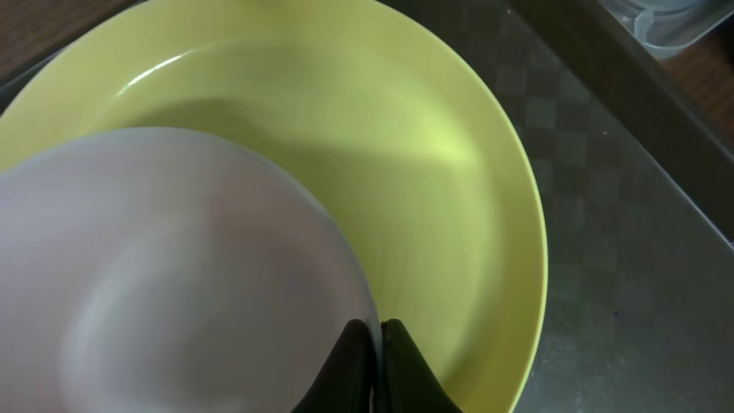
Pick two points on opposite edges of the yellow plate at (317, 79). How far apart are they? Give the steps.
Physical size ≈ 17.4 cm
Edge pixels: (90, 33), (546, 271)
Size in pixels = √((546 - 90)² + (271 - 33)²) = 514 px
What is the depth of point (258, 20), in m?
0.14
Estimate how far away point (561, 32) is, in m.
0.15
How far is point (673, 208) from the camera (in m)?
0.14
